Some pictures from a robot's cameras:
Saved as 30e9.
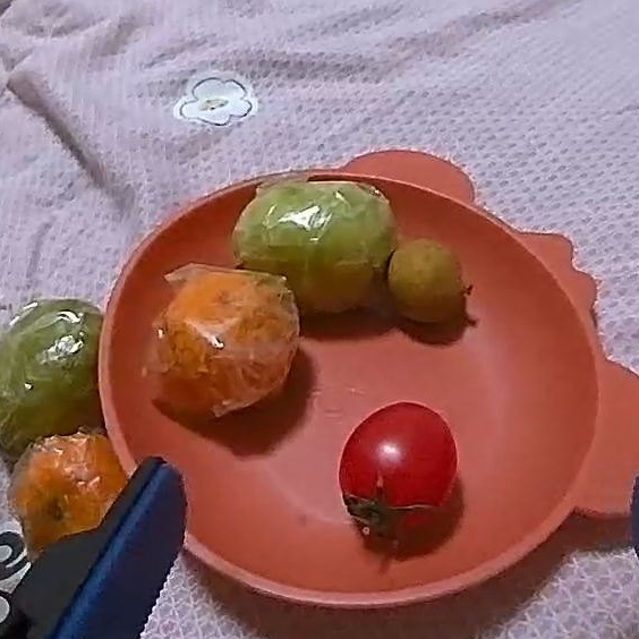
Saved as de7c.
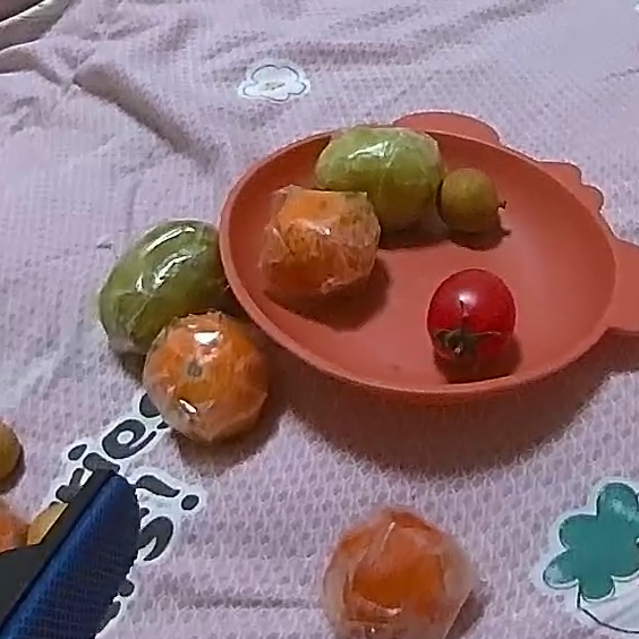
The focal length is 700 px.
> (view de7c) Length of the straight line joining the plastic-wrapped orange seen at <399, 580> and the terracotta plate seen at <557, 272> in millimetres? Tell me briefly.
It's about 131 mm.
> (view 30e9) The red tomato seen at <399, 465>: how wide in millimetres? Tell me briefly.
Approximately 30 mm.
